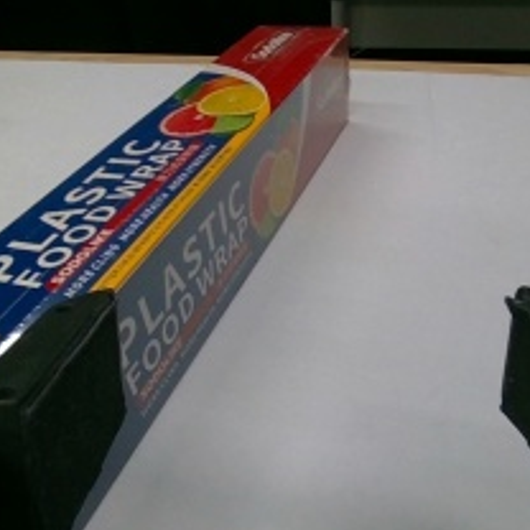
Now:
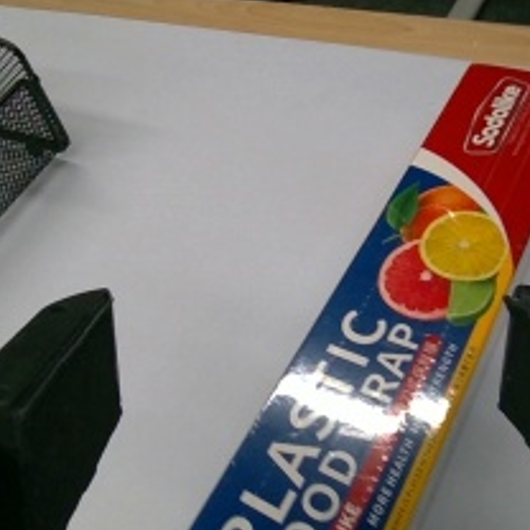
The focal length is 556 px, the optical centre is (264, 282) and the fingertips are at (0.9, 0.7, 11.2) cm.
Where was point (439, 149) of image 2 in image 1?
[225, 62]
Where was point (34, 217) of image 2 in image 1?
out of view
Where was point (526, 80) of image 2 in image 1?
[296, 29]
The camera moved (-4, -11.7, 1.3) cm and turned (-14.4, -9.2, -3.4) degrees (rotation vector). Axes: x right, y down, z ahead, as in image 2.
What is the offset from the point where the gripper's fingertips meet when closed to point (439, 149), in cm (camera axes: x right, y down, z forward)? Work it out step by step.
Same point in image 1: (225, 62)
Lens distortion: small
With the camera's turn undone = (225, 62) rotated by (14.4, 9.2, 3.4) degrees = (336, -123)
Disparity in y = -123 - 149 = -272 px
Pixels from centre = -123 - 282 = -405 px
Depth = (focal length * move down - pixels from centre * move ahead) / disparity = (556 * (-11.7) - (-405) * 1.3) / (-272) = (-6505.2 - (-526.5)) / (-272) = -5978.7 / (-272) = 22.0 cm
Right of the camera = (x - centre x) * depth / focal length = (439 - 264) * 22.0 / 556 = 6.9 cm
Down from the camera = (y - centre y) * depth / focal length = (149 - 282) * 22.0 / 556 = -5.3 cm
Offset = (right, down, depth) - fingertips = (6.9, -5.3, 22.0) - (0.9, 0.7, 11.2) = (6.0, -6.0, 10.8) cm
Would closing now pinch that exact spot? no
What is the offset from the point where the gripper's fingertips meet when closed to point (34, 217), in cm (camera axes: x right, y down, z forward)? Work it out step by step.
Same point in image 1: out of view, so can't triangulate
Depth by eye: about 31.6 cm
Right of the camera = (x - centre x) * depth / focal length = (34 - 264) * 31.6 / 556 = -13.1 cm
Down from the camera = (y - centre y) * depth / focal length = (217 - 282) * 31.6 / 556 = -3.7 cm
Offset = (right, down, depth) - fingertips = (-13.1, -3.7, 31.6) - (0.9, 0.7, 11.2) = (-14.0, -4.4, 20.4) cm
Would closing now pinch that exact spot? no
